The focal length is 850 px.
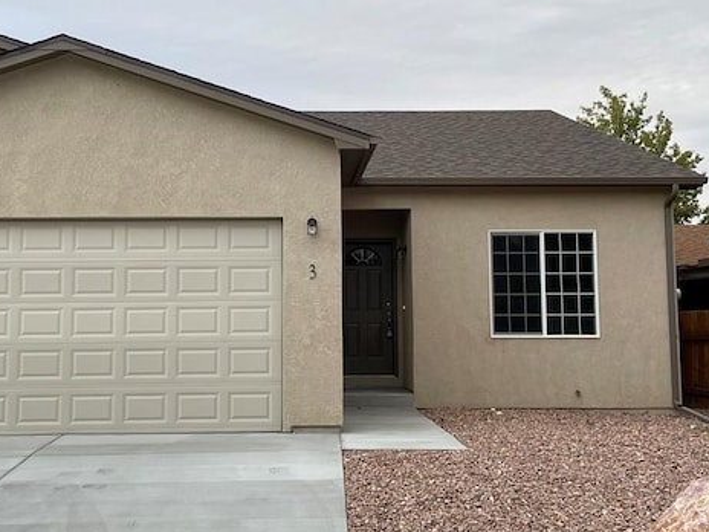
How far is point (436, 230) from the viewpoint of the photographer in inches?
476

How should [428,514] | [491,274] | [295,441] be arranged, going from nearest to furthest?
[428,514] < [295,441] < [491,274]

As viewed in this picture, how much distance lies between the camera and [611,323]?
12.1 m

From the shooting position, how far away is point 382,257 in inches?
527

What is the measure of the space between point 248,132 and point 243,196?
2.34 ft

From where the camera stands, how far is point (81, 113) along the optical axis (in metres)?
9.19

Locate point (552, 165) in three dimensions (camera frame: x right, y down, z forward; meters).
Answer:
(2.84, -1.44, 12.38)

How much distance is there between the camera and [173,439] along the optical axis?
29.0 ft

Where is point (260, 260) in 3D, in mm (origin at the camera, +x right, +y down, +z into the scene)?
(-1045, -60, 9419)

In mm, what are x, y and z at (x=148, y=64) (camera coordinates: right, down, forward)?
(-2229, -2182, 9080)

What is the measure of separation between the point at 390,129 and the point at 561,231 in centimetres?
412

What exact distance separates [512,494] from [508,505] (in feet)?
1.09

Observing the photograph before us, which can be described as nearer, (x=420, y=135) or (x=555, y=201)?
(x=555, y=201)

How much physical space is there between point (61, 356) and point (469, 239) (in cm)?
578

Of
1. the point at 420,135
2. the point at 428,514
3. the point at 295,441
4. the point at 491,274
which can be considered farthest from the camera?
the point at 420,135

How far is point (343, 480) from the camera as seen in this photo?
7.00m

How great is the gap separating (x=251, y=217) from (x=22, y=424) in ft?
11.0

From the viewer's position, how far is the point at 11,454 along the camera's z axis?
8.02m

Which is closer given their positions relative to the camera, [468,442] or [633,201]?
[468,442]

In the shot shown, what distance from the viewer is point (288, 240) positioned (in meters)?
9.34

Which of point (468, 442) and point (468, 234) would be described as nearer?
point (468, 442)

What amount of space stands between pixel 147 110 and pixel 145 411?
3.31 metres

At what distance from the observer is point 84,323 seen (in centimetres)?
924
